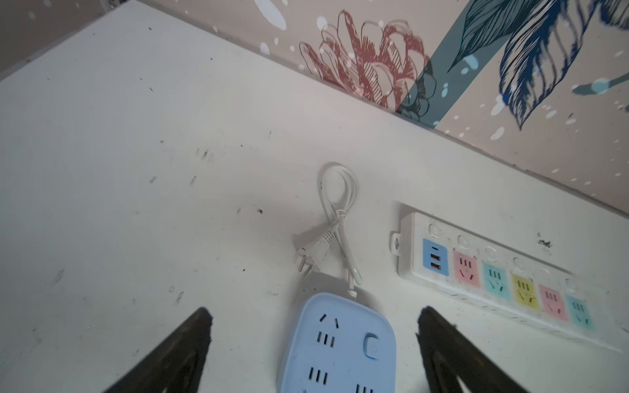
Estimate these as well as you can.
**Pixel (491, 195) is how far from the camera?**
38.6 centimeters

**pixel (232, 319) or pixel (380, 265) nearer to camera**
pixel (232, 319)

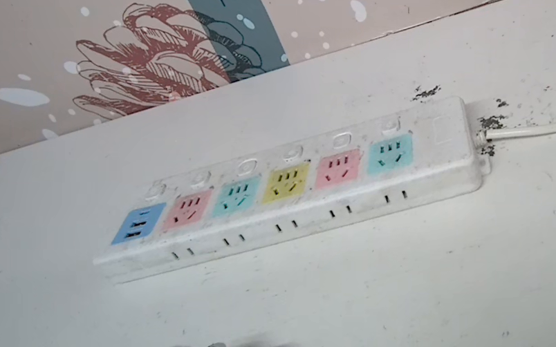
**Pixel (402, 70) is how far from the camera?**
47.3 centimeters

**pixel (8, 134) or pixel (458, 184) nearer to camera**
pixel (458, 184)

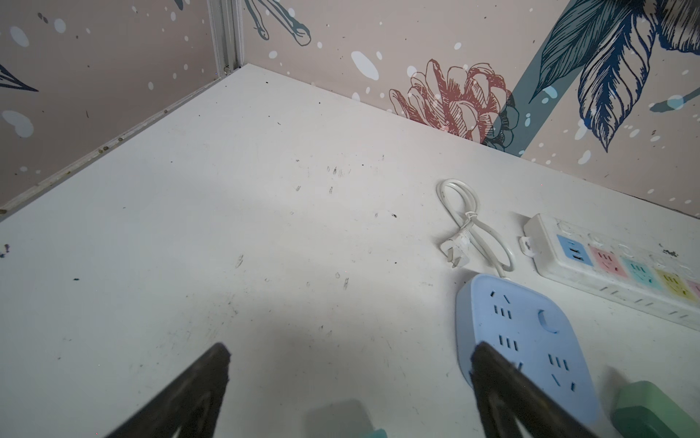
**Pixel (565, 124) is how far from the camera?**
47.5 centimeters

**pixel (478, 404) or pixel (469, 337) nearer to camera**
pixel (478, 404)

